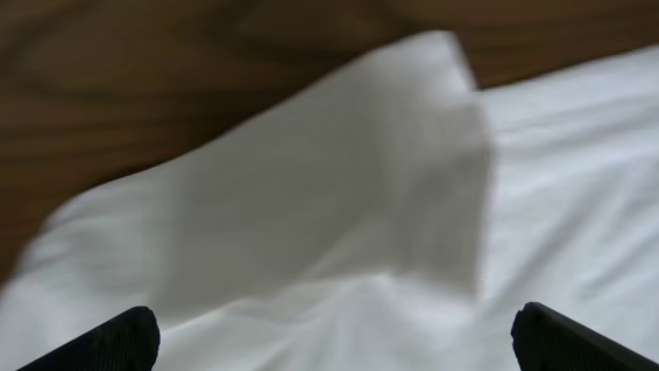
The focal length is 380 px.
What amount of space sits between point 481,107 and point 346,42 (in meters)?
0.09

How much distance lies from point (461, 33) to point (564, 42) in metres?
0.06

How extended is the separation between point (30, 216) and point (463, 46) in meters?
0.25

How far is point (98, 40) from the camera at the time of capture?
0.21 metres

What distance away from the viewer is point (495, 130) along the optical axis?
0.690 feet

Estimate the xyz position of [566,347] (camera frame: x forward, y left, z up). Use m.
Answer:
(0.074, -0.048, -0.033)

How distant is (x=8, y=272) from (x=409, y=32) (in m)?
0.24

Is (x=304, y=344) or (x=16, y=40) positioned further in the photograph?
(x=16, y=40)

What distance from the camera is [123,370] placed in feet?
0.27

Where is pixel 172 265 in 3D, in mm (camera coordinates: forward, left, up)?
(192, 79, -40)

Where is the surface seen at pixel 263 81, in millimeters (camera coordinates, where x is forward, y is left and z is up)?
(210, 36, 57)

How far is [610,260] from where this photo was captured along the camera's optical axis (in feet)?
0.66

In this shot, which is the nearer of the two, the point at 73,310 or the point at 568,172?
the point at 73,310

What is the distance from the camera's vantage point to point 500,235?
0.20 meters

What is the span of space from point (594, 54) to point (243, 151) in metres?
0.21

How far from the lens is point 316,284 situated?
193 millimetres

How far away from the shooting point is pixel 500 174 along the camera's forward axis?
206 mm

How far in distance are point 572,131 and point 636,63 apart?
6.2cm

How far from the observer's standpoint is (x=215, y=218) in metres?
0.20

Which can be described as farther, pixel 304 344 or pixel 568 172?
pixel 568 172

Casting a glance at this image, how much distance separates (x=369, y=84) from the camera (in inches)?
8.33
